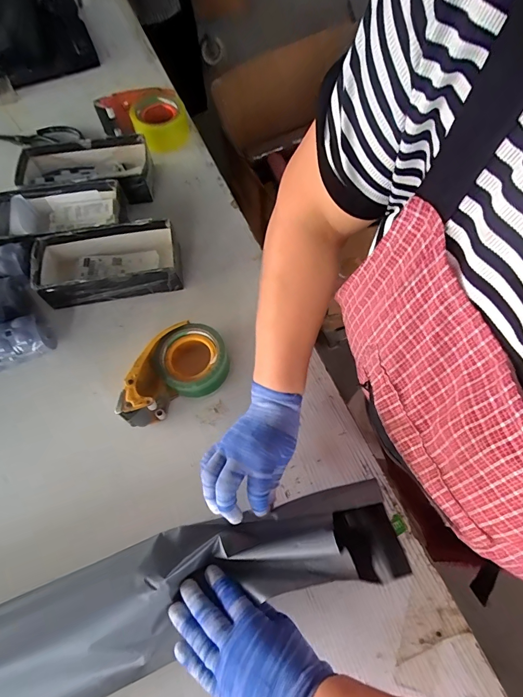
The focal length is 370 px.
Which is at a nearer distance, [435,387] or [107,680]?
[435,387]

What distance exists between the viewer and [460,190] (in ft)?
0.669

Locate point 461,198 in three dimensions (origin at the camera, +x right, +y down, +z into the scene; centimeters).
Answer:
(11.0, -8.1, 20.5)

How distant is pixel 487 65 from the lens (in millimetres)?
178

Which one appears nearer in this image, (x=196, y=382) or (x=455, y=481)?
(x=455, y=481)

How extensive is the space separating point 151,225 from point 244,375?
29.9 cm

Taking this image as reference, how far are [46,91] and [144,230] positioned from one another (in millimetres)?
616

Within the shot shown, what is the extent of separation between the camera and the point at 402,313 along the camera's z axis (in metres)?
0.253

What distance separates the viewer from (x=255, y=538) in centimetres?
39.3

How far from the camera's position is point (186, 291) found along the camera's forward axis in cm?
62.5

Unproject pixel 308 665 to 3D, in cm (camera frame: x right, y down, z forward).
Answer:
(4.3, 29.4, 31.2)

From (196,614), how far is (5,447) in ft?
1.200

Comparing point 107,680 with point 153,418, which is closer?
point 107,680

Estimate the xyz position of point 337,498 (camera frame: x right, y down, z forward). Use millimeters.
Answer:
(91, 180, 420)

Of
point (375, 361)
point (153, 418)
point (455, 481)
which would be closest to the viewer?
point (455, 481)

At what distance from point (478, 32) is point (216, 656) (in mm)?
487

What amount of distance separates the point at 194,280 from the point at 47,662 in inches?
20.63

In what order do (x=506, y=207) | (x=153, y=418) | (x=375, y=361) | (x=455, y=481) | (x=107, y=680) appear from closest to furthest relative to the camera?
1. (x=506, y=207)
2. (x=455, y=481)
3. (x=375, y=361)
4. (x=107, y=680)
5. (x=153, y=418)

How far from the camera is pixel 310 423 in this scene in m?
0.500

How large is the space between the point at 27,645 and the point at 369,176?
21.54 inches

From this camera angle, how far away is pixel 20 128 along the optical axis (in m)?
0.897

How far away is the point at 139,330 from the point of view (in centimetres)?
59.2

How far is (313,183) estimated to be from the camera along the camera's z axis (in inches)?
13.88
